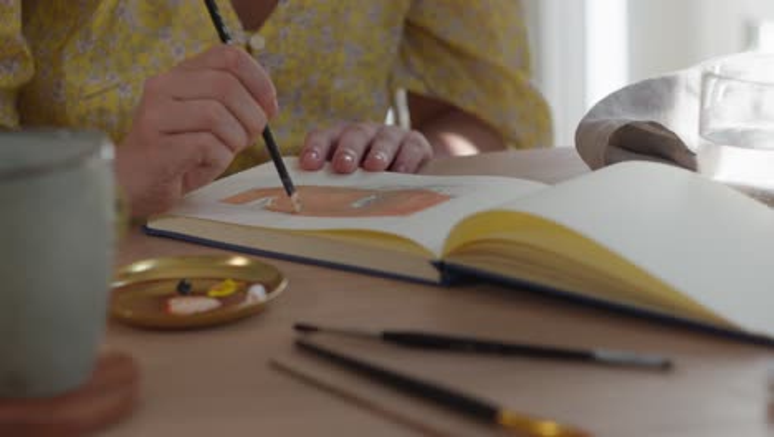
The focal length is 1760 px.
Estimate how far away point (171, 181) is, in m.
1.086
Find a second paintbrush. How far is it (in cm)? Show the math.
Position in the image: (501, 346)
Endpoints: (293, 326), (670, 363)
Span in the image = √((670 - 293)² + (363 - 326)²) = 379 px
Actual span ≈ 17.5 cm
Distance = focal length × actual span / span in the image = 1760 × 17.5 / 379 = 81.3 cm
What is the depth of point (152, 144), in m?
1.101
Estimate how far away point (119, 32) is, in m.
1.351
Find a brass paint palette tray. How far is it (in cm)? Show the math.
Position in the image: (194, 290)
Endpoints: (111, 298), (286, 282)
Span in the image = √((286 - 111)² + (298 - 282)²) = 176 px
Actual span ≈ 9.0 cm
Distance = focal length × actual span / span in the image = 1760 × 9.0 / 176 = 90.0 cm
